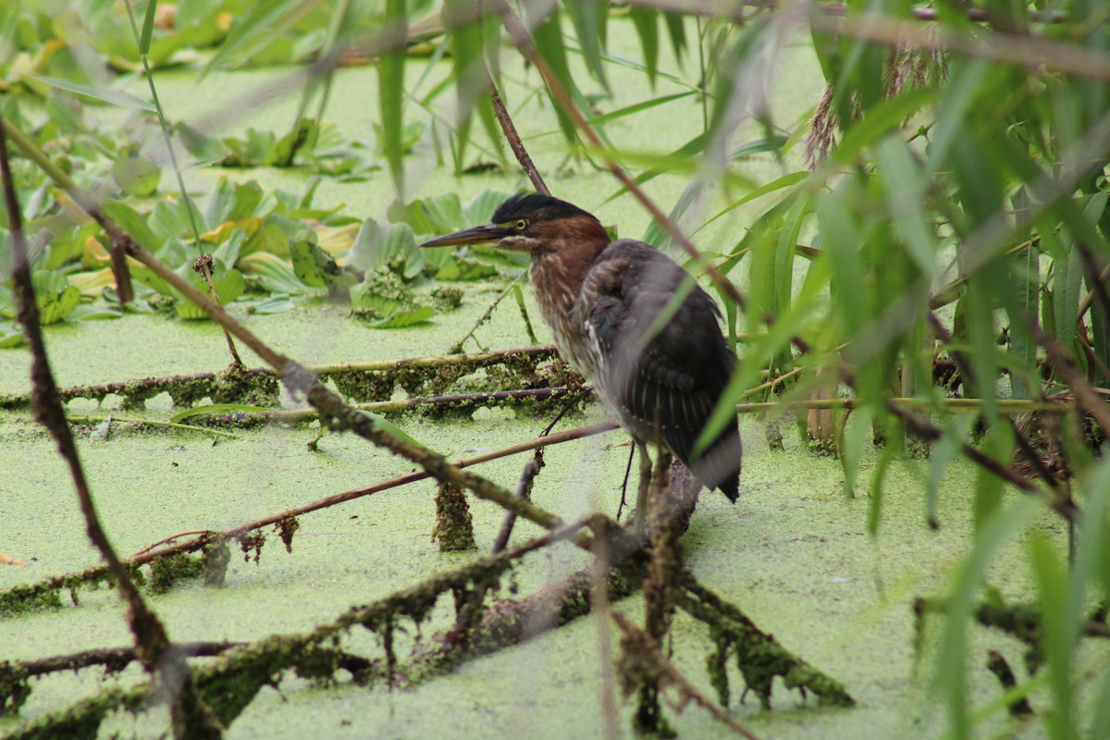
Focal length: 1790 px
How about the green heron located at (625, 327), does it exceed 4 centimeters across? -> yep
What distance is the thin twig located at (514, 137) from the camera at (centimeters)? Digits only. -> 127.9
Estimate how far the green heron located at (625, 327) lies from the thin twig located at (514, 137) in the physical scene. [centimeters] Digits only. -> 16.9
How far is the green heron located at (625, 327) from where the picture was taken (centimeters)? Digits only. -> 121.8
